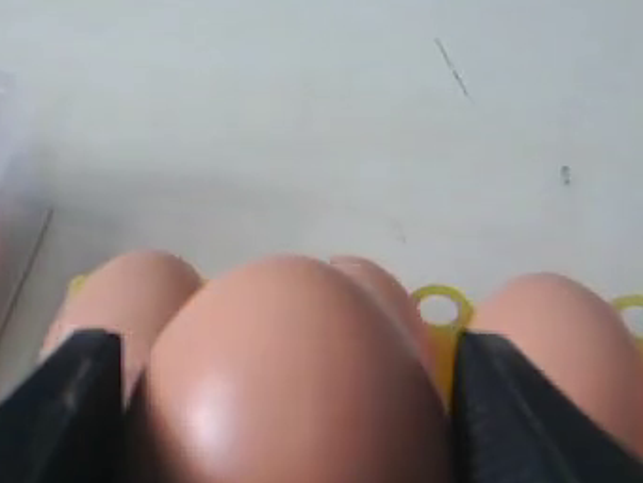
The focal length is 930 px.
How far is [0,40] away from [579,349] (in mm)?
241

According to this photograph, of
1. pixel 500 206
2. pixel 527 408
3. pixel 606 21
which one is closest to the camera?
pixel 527 408

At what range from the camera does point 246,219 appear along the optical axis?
0.292m

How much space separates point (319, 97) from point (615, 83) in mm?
100

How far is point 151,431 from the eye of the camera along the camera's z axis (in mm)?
105

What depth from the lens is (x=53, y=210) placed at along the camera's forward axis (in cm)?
29.6

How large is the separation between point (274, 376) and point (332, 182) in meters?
0.199

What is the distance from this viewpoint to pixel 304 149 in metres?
0.305

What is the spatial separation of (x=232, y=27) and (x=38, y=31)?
0.072m

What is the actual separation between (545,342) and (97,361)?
112 mm

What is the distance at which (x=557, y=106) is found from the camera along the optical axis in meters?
0.310

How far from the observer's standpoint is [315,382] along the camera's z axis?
0.101m

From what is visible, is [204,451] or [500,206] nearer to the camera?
[204,451]

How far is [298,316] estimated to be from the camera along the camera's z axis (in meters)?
0.107

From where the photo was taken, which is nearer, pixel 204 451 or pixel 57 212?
pixel 204 451

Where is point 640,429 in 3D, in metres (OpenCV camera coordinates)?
(0.063, 0.037, 0.193)

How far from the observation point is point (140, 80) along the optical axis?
32.2 centimetres

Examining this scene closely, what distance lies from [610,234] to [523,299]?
9.6 centimetres

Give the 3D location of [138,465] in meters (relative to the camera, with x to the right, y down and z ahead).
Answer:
(-0.020, 0.024, 0.105)

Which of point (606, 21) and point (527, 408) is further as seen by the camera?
point (606, 21)

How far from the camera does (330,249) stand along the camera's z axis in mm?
286

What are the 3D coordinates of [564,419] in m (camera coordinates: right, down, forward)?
(0.024, 0.018, 0.097)

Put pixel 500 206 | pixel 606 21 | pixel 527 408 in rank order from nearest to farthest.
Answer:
pixel 527 408 → pixel 500 206 → pixel 606 21
